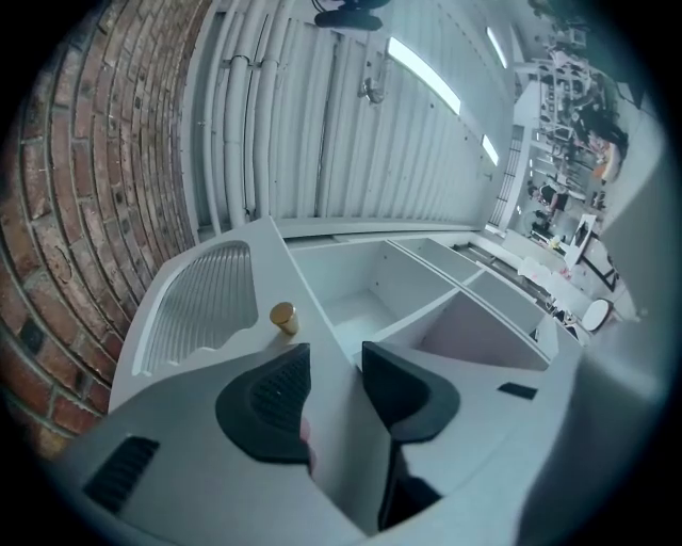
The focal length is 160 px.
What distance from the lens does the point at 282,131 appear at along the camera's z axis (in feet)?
3.07

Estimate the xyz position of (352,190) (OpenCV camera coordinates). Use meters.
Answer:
(0.127, -0.784, 1.499)

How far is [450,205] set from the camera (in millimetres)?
2534

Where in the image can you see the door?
(203, 308)

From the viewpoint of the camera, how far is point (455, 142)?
1776 mm

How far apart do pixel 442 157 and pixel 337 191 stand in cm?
182.6

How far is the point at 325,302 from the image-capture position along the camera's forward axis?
23.58 inches

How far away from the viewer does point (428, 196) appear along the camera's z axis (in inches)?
83.37

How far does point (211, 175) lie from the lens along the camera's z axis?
24.30 inches

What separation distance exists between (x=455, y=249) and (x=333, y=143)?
297.5 centimetres

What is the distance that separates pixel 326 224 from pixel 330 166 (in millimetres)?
513

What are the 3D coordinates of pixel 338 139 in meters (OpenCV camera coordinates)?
(-0.009, -1.110, 1.151)

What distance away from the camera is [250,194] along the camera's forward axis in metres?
1.06

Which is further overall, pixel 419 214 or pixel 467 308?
pixel 419 214

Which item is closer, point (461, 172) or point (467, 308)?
point (467, 308)

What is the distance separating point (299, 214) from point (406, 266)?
1142 mm

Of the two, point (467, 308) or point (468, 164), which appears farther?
point (468, 164)

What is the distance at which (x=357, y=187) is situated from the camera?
1508 millimetres
